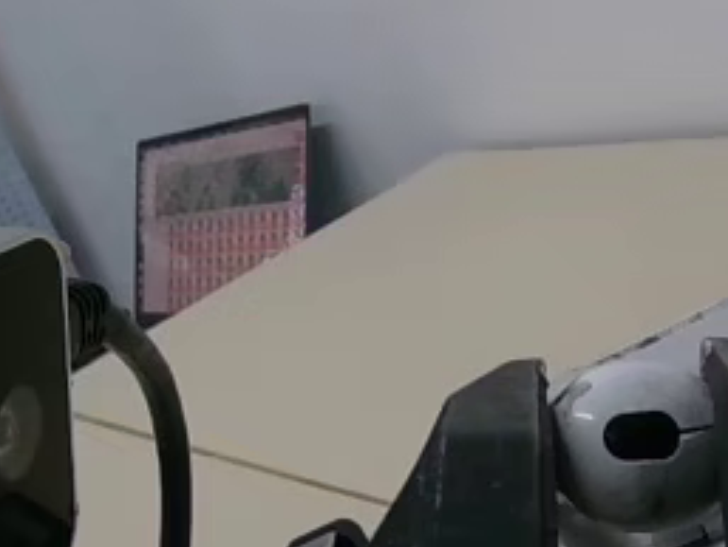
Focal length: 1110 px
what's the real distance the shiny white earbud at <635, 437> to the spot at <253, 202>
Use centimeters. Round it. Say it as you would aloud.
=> One hundred two centimetres
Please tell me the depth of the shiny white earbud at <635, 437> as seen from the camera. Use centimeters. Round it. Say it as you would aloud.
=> Nine centimetres
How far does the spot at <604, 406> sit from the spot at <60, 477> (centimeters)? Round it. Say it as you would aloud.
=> Seven centimetres
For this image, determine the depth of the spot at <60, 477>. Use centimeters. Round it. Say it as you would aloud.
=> Thirteen centimetres
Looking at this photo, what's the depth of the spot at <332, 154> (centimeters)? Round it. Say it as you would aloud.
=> One hundred five centimetres
